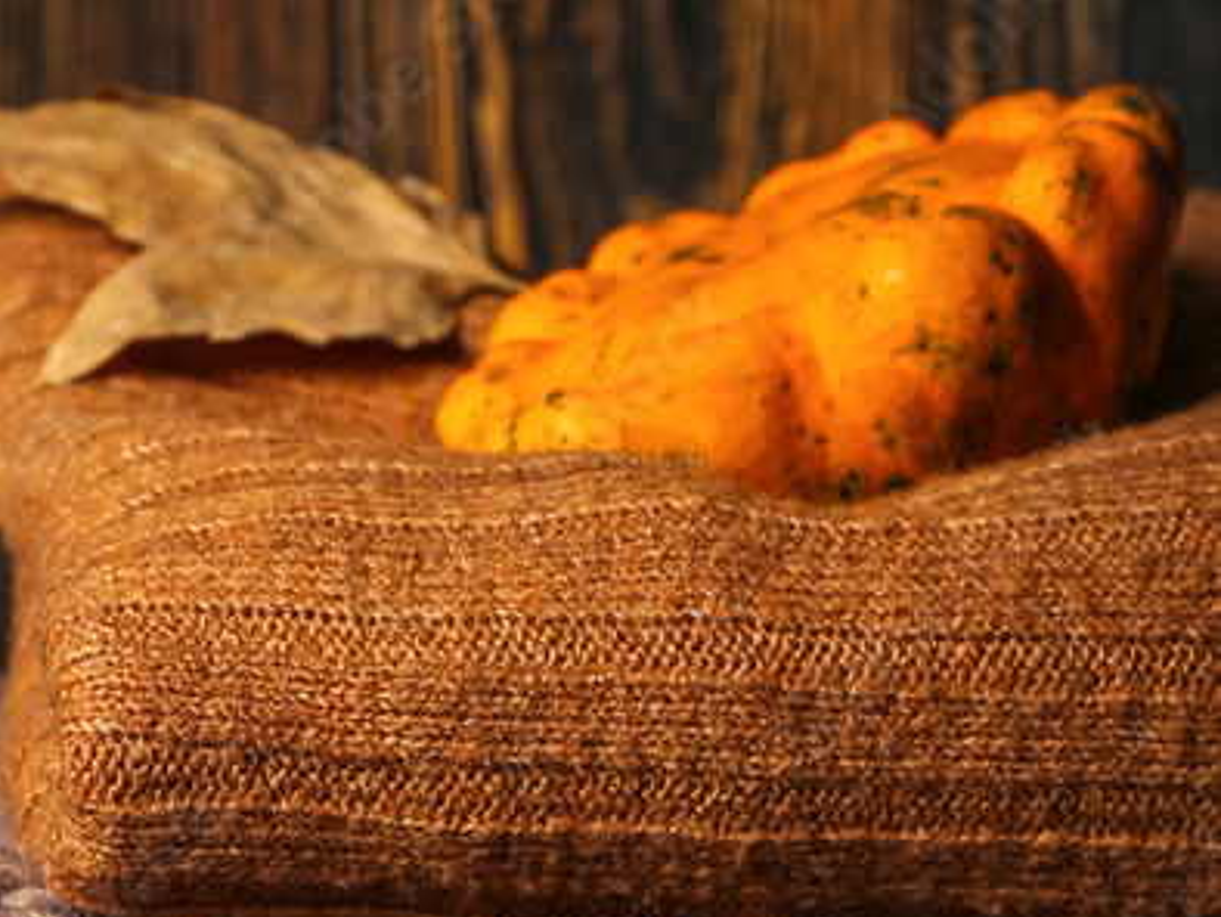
What's the camera depth reading for the orange pumpkin at (x=859, y=308)? In m, please.
Roughly 0.566 m
How far is the point at (x=813, y=915) from me, looking through this camera? In m, please.
Roughly 0.541 m
What depth does the camera see the point at (x=159, y=717) at? In m, please.
Roughly 0.520 m
How far back from the lens is the point at (x=450, y=714)? In m, please.
Roughly 0.524 m
What's the depth of the point at (x=801, y=559) in this frame? In m, please.
Roughly 0.537 m
